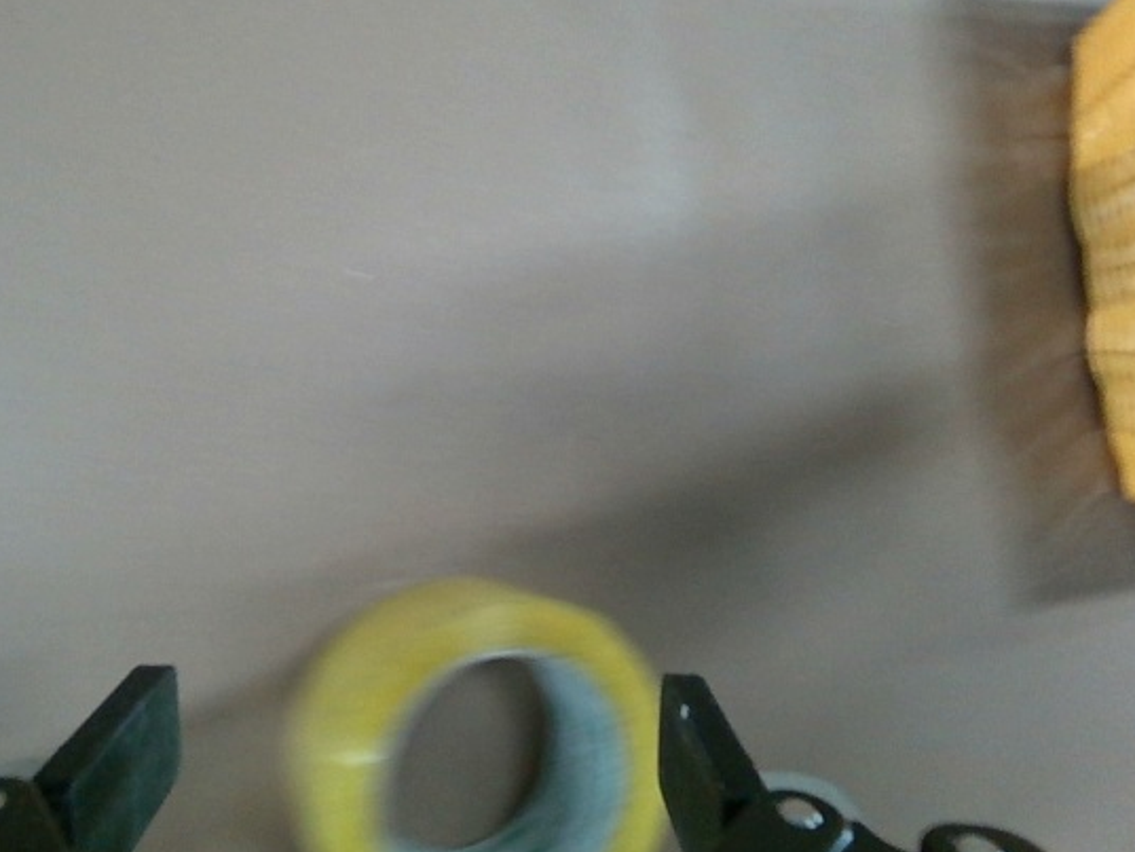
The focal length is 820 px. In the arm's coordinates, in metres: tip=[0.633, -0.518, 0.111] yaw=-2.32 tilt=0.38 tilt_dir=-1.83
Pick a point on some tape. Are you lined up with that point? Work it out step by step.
Tape: at (580, 844)
Going straight down, the gripper lands at: (329, 628)
Error right in the picture ≈ 0.077 m
Error up in the picture ≈ -0.071 m
Picture right, in the arm's axes = (cos(yaw), sin(yaw)) = (cos(-2.32), sin(-2.32)) = (-0.681, -0.732)
Picture up, in the arm's axes = (-sin(yaw), cos(yaw)) = (0.732, -0.681)
Move = error right · picture right + error up · picture up = 0.077 · (-0.681, -0.732) + (-0.071) · (0.732, -0.681) = (-0.104, -0.008) m
Goal = tip + move = (0.633, -0.518) + (-0.104, -0.008) = (0.529, -0.526) m
Length of the move = √((-0.104)² + (-0.008)²) = 0.104 m
Lined up (within 0.02 m)? 0.104 ≥ 0.02, so no
